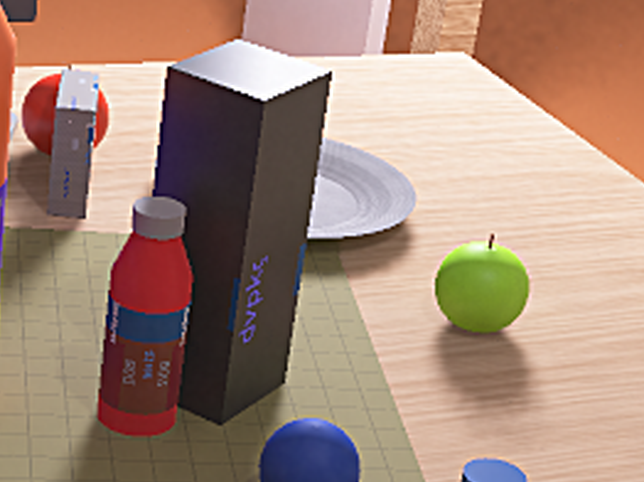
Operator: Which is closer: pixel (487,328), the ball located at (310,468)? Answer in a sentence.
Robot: The ball located at (310,468) is closer.
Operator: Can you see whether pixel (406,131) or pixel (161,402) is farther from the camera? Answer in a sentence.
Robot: The more distant is pixel (406,131).
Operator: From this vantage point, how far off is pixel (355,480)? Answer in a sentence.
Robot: It's 104.5 cm away.
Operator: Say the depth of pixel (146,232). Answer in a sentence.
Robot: I'd say 107.2 cm.
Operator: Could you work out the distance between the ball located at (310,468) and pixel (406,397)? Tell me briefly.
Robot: 19.1 cm
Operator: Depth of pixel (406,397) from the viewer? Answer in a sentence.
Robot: It's 120.9 cm away.
